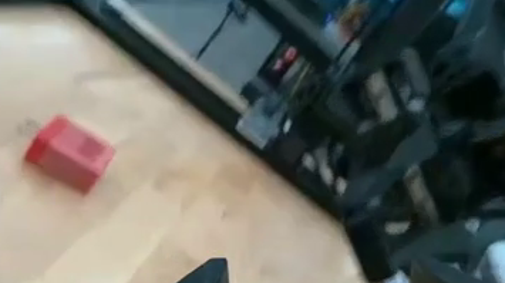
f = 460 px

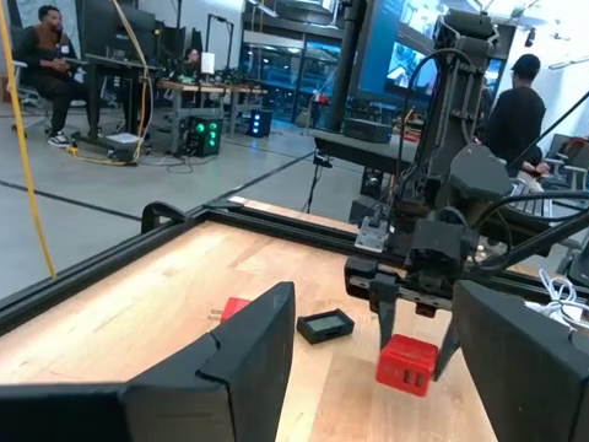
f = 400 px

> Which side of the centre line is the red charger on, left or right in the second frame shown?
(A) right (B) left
(A)
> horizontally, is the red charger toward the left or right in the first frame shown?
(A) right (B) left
(B)
